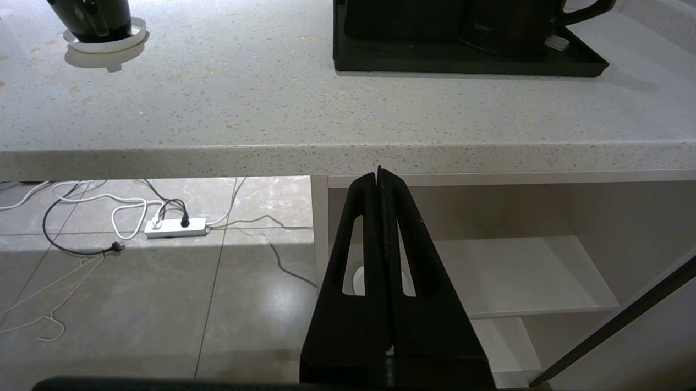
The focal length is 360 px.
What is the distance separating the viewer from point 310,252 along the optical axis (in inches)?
48.37

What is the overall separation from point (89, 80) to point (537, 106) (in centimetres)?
51.8

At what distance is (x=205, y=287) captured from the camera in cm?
112.4

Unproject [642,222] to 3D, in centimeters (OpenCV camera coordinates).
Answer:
(50.7, 4.6, 60.1)

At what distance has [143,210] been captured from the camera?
1.32 metres

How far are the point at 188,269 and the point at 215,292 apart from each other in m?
0.14

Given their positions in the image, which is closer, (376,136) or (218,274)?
(376,136)

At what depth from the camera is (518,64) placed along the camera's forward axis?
436 mm

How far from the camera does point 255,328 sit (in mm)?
1038

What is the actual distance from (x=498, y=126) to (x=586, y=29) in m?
0.36

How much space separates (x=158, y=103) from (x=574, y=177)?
463 mm

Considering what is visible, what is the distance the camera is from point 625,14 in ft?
2.03

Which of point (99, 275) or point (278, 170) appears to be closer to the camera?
point (278, 170)

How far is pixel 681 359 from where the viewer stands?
0.54 meters

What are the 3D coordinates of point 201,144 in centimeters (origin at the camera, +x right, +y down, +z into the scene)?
(-13.7, -4.8, 33.1)

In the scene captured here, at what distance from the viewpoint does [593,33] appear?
1.814ft

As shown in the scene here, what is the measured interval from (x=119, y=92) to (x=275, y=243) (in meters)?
0.89

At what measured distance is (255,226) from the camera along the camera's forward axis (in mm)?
1287

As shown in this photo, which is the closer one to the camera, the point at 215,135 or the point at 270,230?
the point at 215,135

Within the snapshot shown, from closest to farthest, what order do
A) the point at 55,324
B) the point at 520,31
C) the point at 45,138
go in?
the point at 45,138, the point at 520,31, the point at 55,324

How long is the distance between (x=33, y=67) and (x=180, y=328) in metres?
0.82

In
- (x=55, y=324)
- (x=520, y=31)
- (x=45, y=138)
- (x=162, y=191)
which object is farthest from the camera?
(x=162, y=191)

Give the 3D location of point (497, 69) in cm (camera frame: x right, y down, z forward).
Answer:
(18.6, -15.8, 43.9)
